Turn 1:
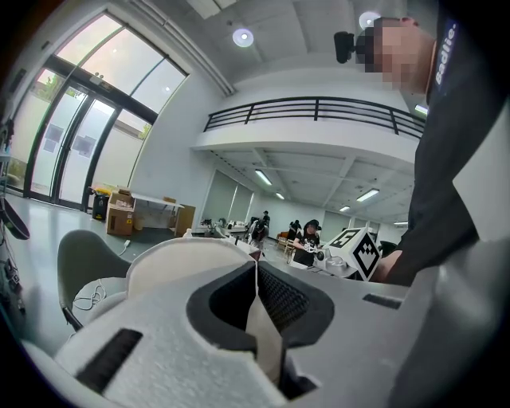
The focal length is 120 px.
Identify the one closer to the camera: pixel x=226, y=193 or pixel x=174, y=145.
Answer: pixel x=174, y=145
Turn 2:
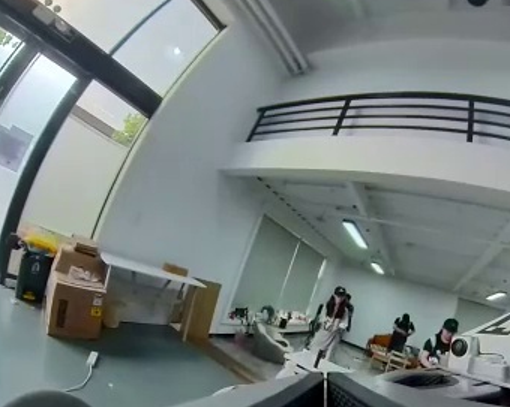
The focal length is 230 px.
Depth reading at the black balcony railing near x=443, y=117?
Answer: roughly 1.92m
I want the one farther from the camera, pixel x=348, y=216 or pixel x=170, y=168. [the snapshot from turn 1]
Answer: pixel x=348, y=216
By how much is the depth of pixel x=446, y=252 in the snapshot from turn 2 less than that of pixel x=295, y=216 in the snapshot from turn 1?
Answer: 2.54m
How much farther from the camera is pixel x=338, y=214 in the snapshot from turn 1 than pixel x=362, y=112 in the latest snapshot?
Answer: 2.32m
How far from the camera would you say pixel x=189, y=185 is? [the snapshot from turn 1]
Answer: roughly 3.35m
